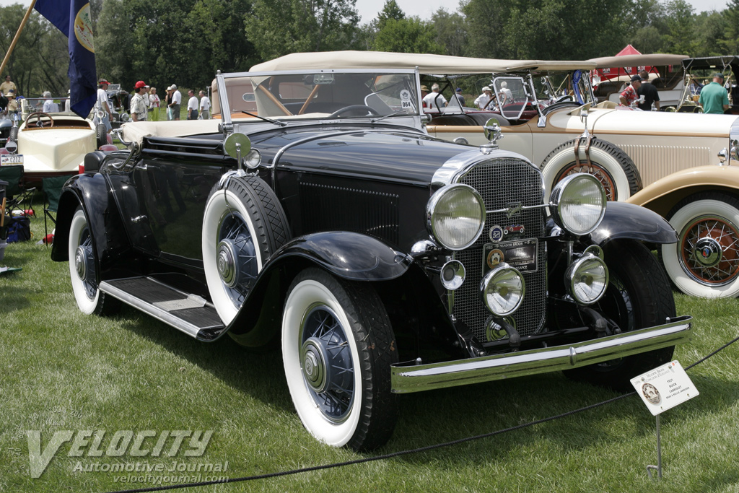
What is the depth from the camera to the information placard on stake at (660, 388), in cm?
265.0
